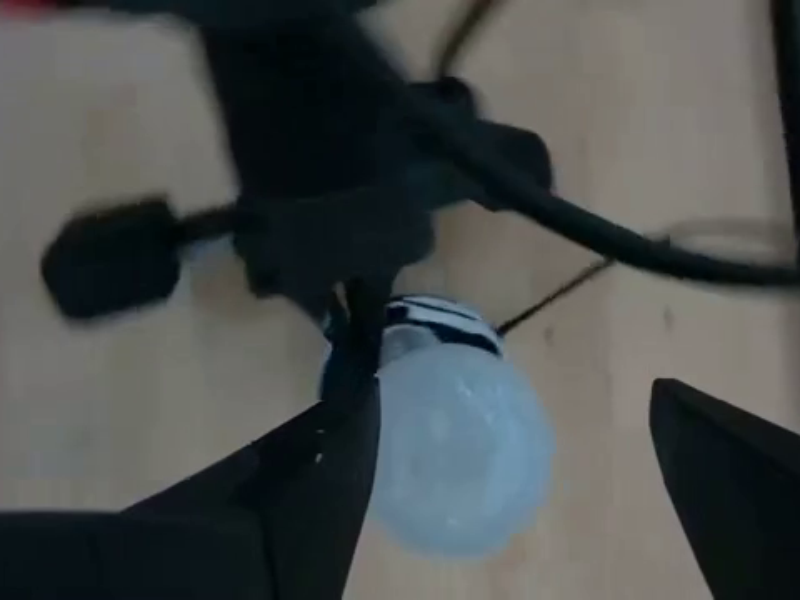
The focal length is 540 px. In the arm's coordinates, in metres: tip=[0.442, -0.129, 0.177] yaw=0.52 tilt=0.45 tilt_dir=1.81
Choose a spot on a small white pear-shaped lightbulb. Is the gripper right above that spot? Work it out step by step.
Small white pear-shaped lightbulb: at (455, 437)
Where the gripper would land: (482, 379)
Gap right in the image ≈ -0.008 m
Gap up in the image ≈ -0.015 m
Image right, in the arm's axes = (cos(yaw), sin(yaw)) = (cos(0.52), sin(0.52)) = (0.868, 0.497)
Image up, in the arm's axes = (-sin(yaw), cos(yaw)) = (-0.497, 0.868)
Move = gap right × image right + gap up × image up = -0.008 × (0.868, 0.497) + (-0.015) × (-0.497, 0.868) = (0.001, -0.017) m
Goal = tip + move = (0.442, -0.129) + (0.001, -0.017) = (0.443, -0.146) m
Distance to move = √(0.001² + (-0.017)²) = 0.017 m
Lined up (within 0.02 m)? 0.017 < 0.02, so yes
